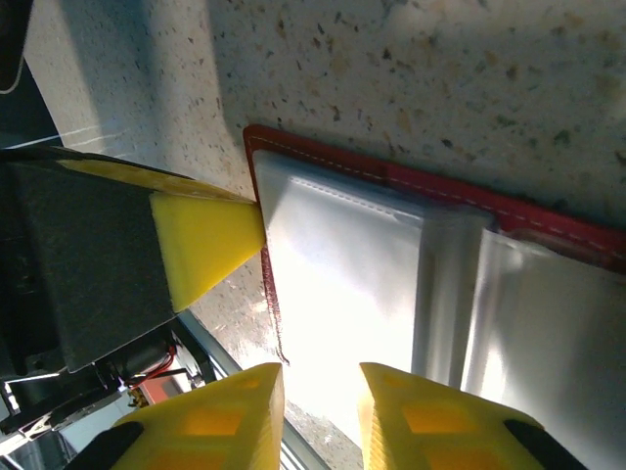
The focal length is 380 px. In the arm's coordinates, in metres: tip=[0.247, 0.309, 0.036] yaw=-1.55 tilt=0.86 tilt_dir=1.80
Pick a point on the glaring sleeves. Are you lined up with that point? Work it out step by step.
Glaring sleeves: at (342, 254)
Spot straight below the gripper: (370, 341)
Offset right in the image: about -0.012 m
Offset up in the image: about 0.023 m
Image right, in the arm's axes = (cos(yaw), sin(yaw)) = (cos(-1.55), sin(-1.55)) = (0.021, -1.000)
Image up, in the arm's axes = (-sin(yaw), cos(yaw)) = (1.000, 0.021)
Move = offset right * image right + offset up * image up = -0.012 * (0.021, -1.000) + 0.023 * (1.000, 0.021) = (0.023, 0.012) m
New position = tip + move = (0.247, 0.309) + (0.023, 0.012) = (0.270, 0.321) m
Length of the move = sqrt(0.023^2 + 0.012^2) = 0.026 m
Lined up (within 0.02 m)? 0.026 >= 0.02, so no
